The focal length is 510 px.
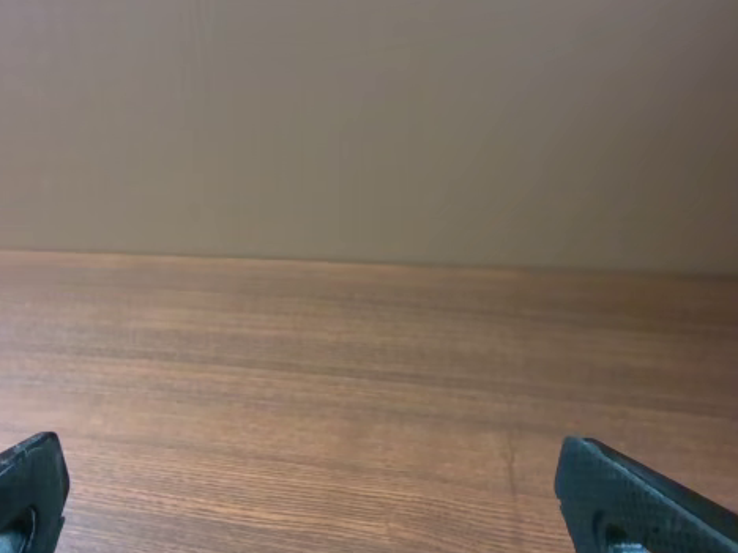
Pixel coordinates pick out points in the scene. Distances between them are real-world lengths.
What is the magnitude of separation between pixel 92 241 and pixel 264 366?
0.37m

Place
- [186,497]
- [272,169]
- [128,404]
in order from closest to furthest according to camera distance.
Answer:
[186,497] → [128,404] → [272,169]

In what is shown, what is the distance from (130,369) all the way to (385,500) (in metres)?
0.25

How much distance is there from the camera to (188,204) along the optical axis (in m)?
0.61

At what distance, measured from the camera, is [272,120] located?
22.06 inches

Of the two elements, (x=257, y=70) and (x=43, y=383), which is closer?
(x=43, y=383)

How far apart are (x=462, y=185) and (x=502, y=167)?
45 millimetres

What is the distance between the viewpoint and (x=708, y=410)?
1.325ft

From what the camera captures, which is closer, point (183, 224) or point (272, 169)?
point (272, 169)

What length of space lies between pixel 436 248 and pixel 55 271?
0.47m

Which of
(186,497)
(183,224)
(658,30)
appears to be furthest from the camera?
(183,224)

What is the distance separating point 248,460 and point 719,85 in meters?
0.55

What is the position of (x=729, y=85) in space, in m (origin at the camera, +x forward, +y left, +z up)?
(0.516, -0.343, 0.183)

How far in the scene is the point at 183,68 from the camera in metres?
0.54

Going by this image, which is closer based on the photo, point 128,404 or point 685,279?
point 128,404

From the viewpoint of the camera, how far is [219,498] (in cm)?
31.3

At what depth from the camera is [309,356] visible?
453 millimetres

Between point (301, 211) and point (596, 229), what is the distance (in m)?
0.34

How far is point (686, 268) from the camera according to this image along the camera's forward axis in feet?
1.99

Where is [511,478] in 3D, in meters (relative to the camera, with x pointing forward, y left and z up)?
(0.338, -0.091, -0.130)

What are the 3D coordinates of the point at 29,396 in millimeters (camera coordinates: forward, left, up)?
(393, 277, -98)

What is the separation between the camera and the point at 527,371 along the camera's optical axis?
442 mm

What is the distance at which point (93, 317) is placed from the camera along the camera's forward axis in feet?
1.66
